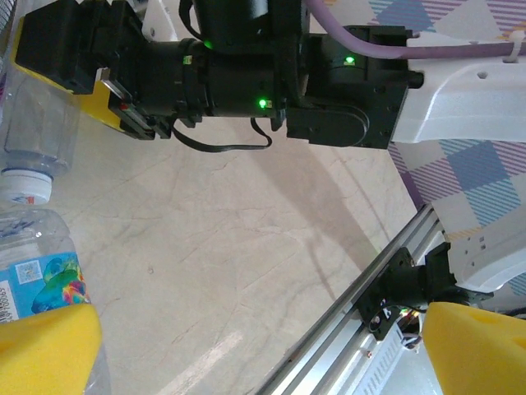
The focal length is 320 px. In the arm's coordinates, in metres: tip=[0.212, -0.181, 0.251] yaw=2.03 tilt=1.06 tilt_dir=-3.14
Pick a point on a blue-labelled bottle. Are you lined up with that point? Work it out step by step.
Blue-labelled bottle: pixel (33, 280)
Spot straight below the gripper: (81, 340)
Error right in the image ≈ -0.049 m
Error up in the image ≈ 0.032 m
Image right, in the arm's axes = (cos(yaw), sin(yaw)) = (cos(2.03), sin(2.03)) = (-0.443, 0.896)
Image up, in the arm's axes = (-sin(yaw), cos(yaw)) = (-0.896, -0.443)
Move = error right × image right + error up × image up = -0.049 × (-0.443, 0.896) + 0.032 × (-0.896, -0.443) = (-0.007, -0.058) m
Target = tip + move = (0.212, -0.181) + (-0.007, -0.058) = (0.205, -0.239) m
Distance to move = √((-0.007)² + (-0.058)²) = 0.058 m
Lined up (within 0.02 m)? 0.058 ≥ 0.02, so no
